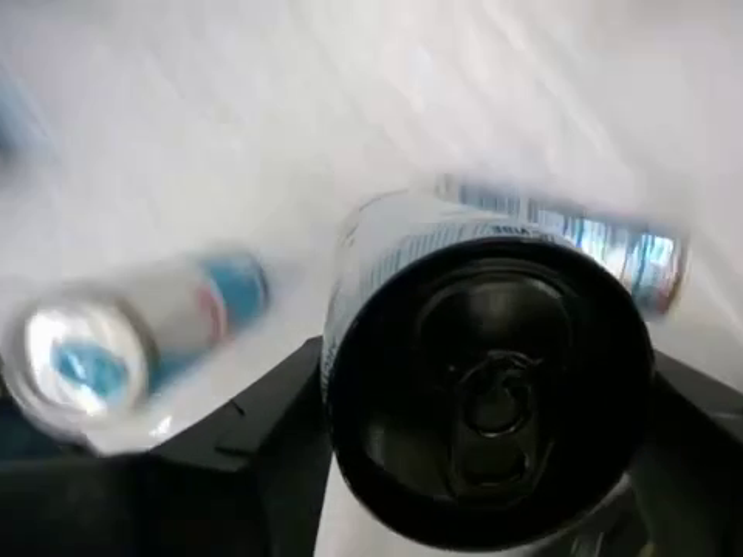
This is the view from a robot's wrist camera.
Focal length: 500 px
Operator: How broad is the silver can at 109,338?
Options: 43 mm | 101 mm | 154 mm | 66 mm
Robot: 43 mm
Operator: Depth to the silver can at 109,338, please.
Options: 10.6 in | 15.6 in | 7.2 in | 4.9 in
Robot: 7.2 in
